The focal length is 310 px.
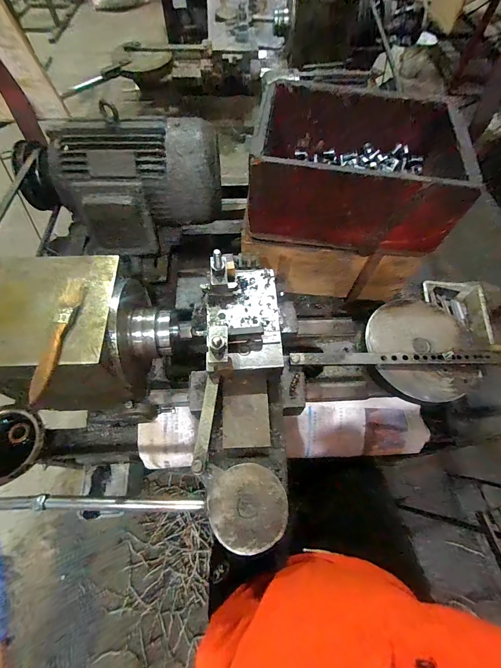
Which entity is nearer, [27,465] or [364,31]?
[27,465]

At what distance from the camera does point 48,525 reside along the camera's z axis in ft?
3.746

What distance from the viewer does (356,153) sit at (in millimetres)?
632

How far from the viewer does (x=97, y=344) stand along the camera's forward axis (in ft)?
1.162

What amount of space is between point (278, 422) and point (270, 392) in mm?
45

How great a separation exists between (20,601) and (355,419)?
1.294 metres

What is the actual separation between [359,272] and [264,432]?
399 millimetres

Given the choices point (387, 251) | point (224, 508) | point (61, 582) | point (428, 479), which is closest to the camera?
point (224, 508)

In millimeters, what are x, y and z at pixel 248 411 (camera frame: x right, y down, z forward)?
(-3, 115, 459)

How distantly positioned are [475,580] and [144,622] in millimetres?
1138

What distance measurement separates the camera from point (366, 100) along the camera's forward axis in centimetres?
60.2

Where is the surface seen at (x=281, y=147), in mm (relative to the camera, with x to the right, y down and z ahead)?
(63, -376, 626)

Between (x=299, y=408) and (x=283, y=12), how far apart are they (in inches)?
45.08

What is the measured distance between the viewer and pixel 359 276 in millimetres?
663

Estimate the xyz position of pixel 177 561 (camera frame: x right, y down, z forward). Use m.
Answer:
(-0.256, 0.800, 1.090)

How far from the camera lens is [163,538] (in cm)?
111.9

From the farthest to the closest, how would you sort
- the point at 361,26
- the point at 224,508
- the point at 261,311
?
the point at 361,26, the point at 261,311, the point at 224,508

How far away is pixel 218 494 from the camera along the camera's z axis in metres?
0.399

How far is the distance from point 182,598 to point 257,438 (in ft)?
3.269

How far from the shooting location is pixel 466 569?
3.623 ft

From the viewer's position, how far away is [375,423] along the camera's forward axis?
0.596 metres

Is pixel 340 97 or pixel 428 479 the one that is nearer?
pixel 340 97

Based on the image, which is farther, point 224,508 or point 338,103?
point 338,103
